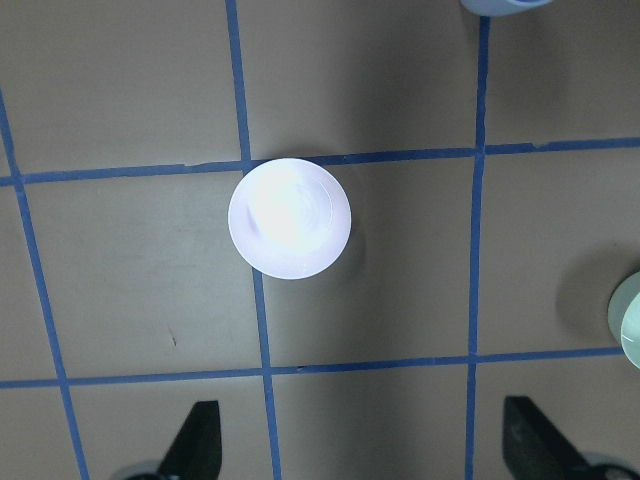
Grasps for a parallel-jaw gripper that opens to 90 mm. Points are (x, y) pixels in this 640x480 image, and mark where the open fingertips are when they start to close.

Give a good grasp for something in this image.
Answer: [[323, 224], [356, 233]]

